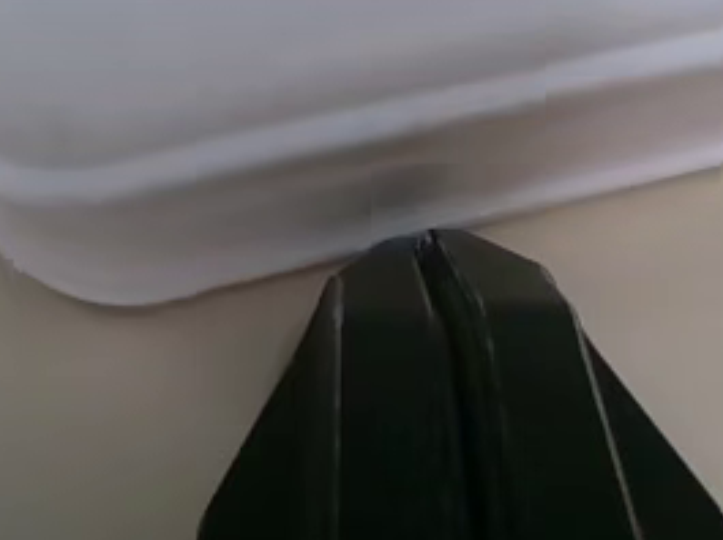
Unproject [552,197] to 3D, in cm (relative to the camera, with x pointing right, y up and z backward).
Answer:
(1.8, 0.7, -10.3)

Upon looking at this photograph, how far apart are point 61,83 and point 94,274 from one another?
0.02 meters

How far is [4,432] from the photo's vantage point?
0.325ft

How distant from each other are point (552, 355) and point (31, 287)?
0.188 feet

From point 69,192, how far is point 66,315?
1.08 inches

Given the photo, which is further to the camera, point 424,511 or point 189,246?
point 189,246

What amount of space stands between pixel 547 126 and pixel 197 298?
0.04 m

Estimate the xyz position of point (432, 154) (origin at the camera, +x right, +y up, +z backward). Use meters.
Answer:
(0.006, 0.009, -0.087)

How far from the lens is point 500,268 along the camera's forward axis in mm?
72

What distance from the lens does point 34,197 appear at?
3.13 inches

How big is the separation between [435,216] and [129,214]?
0.03 meters

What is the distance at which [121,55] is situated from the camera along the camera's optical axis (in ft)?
0.26

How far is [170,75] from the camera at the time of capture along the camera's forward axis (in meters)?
0.08

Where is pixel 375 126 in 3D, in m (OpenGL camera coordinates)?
(0.001, 0.011, -0.080)

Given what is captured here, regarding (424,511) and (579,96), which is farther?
(579,96)

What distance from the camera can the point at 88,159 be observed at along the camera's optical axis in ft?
0.26

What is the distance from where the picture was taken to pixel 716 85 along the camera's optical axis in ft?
0.29

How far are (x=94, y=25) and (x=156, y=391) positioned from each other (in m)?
0.04

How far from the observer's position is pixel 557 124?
0.09 meters

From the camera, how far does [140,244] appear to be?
8.9cm
